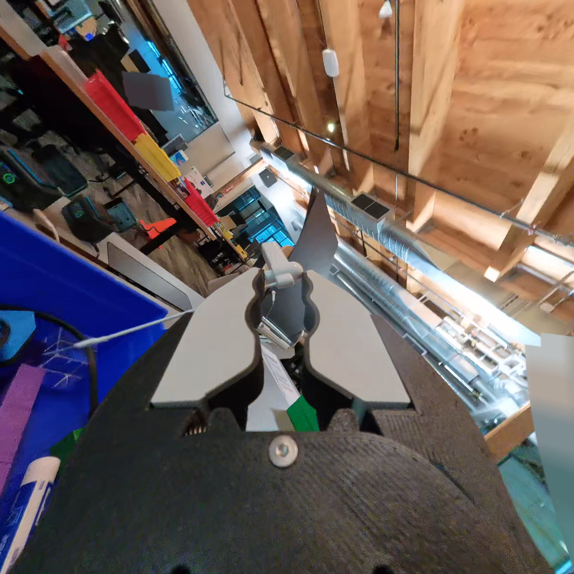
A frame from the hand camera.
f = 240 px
Which one's further back, the blue bin @ 77,279 or point 554,322?
A. point 554,322
B. the blue bin @ 77,279
A
From where this photo was taken, how far away is point 380,562?
A. 2.0 cm
B. 3.7 cm
B
What is the distance between the camera and point 65,18?
A. 91.6 cm
B. 198.9 cm
C. 19.4 cm
D. 42.2 cm
B
Find the real distance, not the image one, between point 64,383 and point 554,322.
A. 347.5 cm
B. 559.2 cm
A
Can you tell how much farther the camera is from point 361,120 than from point 502,87?
A. 144.9 cm
B. 432.7 cm
C. 747.6 cm
D. 250.4 cm
A
Checking: how far is point 40,413 from my camera right now?
A. 82.2 cm
B. 21.3 cm
C. 41.9 cm
B
